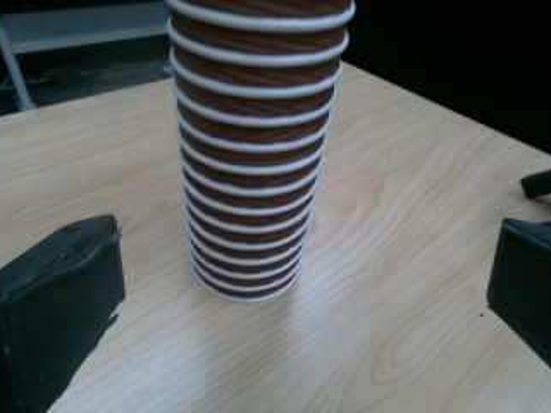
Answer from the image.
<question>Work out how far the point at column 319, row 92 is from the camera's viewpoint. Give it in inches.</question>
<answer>7.0 in</answer>
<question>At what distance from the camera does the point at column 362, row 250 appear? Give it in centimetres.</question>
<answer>31.8 cm</answer>
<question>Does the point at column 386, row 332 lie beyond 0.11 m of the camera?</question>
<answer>yes</answer>
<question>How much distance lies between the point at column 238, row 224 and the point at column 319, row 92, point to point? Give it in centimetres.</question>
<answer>8.7 cm</answer>
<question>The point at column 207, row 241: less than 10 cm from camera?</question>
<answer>no</answer>
